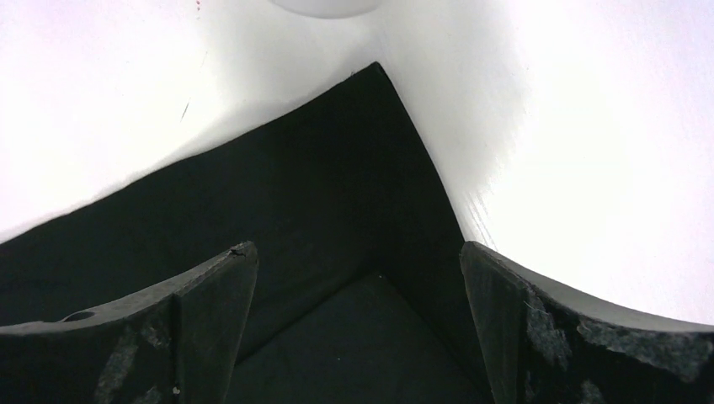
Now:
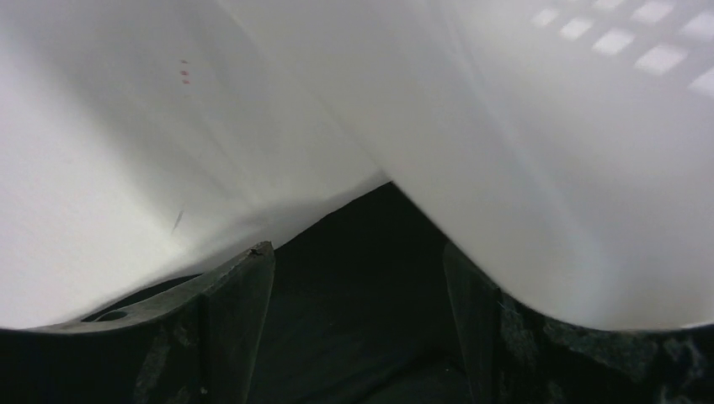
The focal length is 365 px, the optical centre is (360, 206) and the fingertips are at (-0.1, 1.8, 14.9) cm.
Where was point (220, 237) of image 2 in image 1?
[219, 126]
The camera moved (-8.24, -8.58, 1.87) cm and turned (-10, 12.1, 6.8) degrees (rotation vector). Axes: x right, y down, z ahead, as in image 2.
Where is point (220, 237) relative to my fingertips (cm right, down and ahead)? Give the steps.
In image 1: (219, 126)
Lens distortion: small
Corrected for the turn = (219, 126) rotated by (10, -12.1, -6.8) degrees = (95, 67)
Parallax in y = 67 - 237 = -170 px
Pixels from centre = 67 - 206 = -139 px
Depth = (focal length · move down - pixels from centre · move ahead) / parallax = (365 · (-8.58) - (-139) · 1.87) / (-170) = (-3131.7 - (-259.93)) / (-170) = -2871.77 / (-170) = 16.9 cm
Right of the camera = (x - centre x) · depth / focal length = (220 - 360) · 16.9 / 365 = -6.5 cm
Down from the camera = (y - centre y) · depth / focal length = (237 - 206) · 16.9 / 365 = 1.4 cm
From the fingertips = (right, down, depth) - fingertips = (-6.5, 1.4, 16.9) - (-0.1, 1.8, 14.9) = (-6.4, -0.4, 2.0) cm
Between the fingers? no
